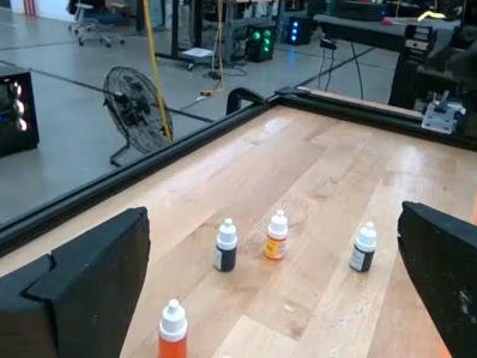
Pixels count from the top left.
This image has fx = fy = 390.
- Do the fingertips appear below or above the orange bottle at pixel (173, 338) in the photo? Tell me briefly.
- The fingertips appear above the orange bottle at pixel (173, 338) in the photo.
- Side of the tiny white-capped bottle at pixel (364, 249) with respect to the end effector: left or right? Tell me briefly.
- Right, judging by the image.
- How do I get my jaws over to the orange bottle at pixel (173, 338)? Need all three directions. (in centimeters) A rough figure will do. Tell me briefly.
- I'd say 5 cm left, 15 cm down and 10 cm forward.
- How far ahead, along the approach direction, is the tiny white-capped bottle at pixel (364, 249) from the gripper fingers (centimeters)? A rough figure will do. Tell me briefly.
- 21 cm or so.
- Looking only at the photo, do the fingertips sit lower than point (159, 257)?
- No.
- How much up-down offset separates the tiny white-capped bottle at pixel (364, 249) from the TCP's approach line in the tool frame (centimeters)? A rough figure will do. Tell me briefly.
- Nudge it 16 cm down.
